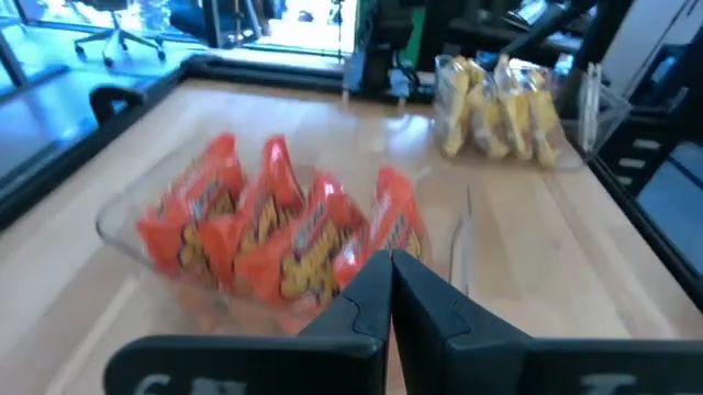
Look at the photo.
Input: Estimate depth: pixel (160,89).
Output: About 24.0 inches from the camera.
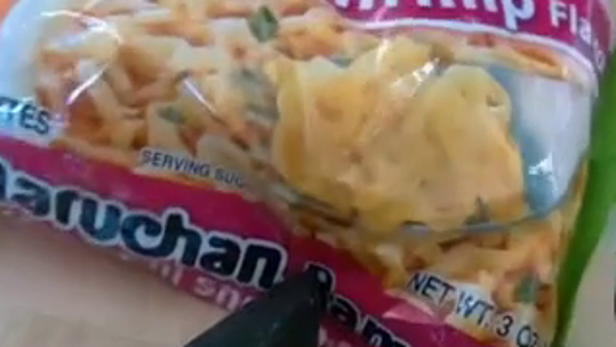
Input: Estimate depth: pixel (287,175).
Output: About 3.8 inches from the camera.
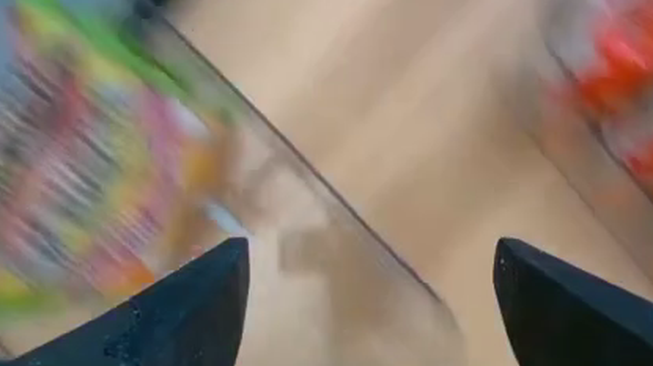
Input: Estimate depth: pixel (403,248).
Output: About 12.5 inches from the camera.
